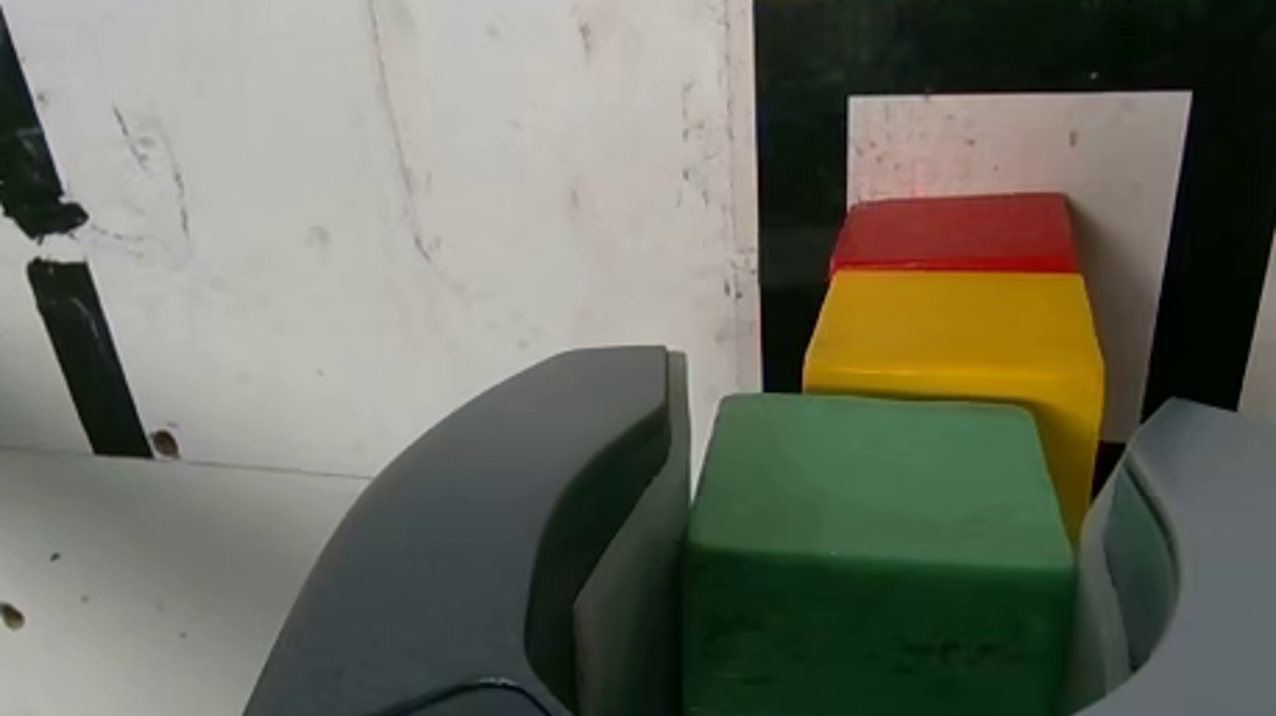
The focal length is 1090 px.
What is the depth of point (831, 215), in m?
0.218
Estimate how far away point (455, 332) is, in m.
0.254
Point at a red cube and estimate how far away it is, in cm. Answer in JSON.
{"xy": [954, 232], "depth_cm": 19.1}
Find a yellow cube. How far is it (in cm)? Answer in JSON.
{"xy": [954, 349], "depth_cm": 15.1}
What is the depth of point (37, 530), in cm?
32.3
